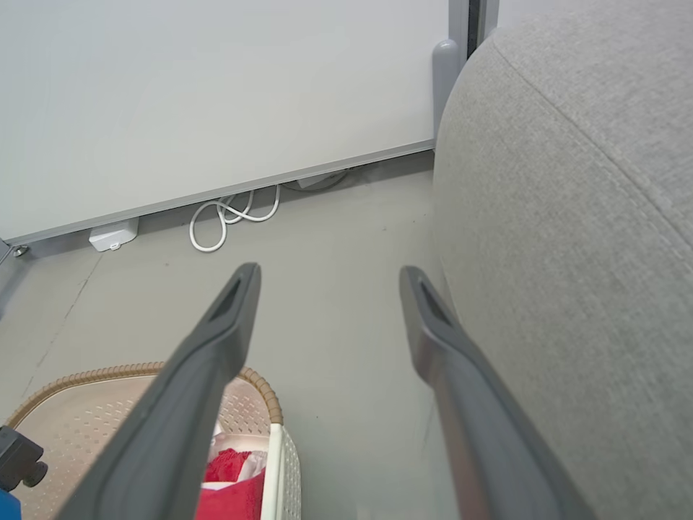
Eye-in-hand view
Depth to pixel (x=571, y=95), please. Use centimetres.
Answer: 18.6
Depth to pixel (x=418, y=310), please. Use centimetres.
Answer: 8.5
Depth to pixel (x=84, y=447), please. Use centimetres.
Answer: 38.2
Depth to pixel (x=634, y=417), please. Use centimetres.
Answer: 12.1
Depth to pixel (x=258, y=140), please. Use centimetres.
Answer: 61.7
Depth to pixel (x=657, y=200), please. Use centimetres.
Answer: 13.2
